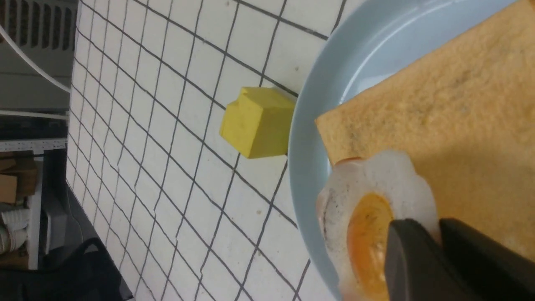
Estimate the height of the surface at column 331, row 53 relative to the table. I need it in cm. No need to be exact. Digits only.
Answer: 2
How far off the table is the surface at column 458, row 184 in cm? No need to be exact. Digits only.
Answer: 2
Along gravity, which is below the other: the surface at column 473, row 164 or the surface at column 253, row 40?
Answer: surface at column 253, row 40
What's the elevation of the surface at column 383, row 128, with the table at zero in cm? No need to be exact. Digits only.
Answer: 2
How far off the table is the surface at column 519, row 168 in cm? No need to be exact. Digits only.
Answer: 2
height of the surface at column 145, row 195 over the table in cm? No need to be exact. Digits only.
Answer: 0
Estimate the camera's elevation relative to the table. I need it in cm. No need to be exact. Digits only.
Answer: 19
